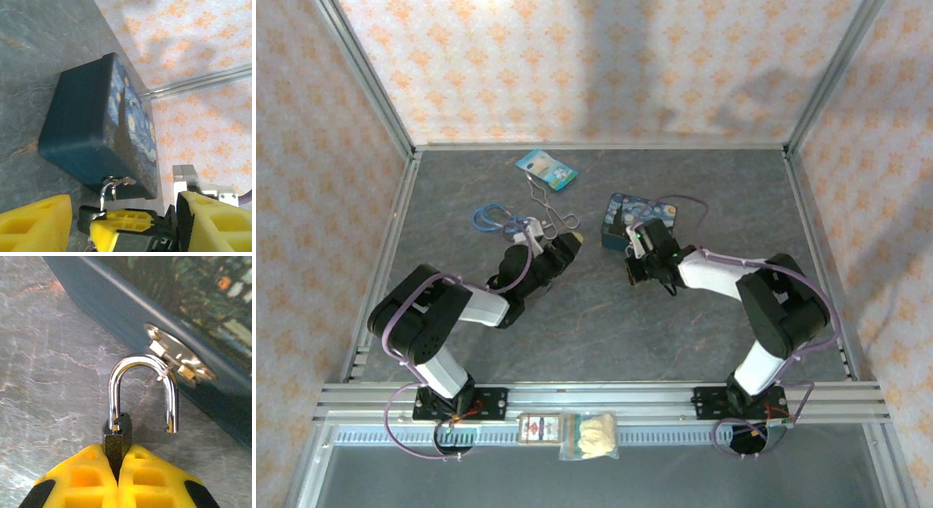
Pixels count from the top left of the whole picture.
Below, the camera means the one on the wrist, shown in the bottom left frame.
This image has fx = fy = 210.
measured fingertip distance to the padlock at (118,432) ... 17 millimetres
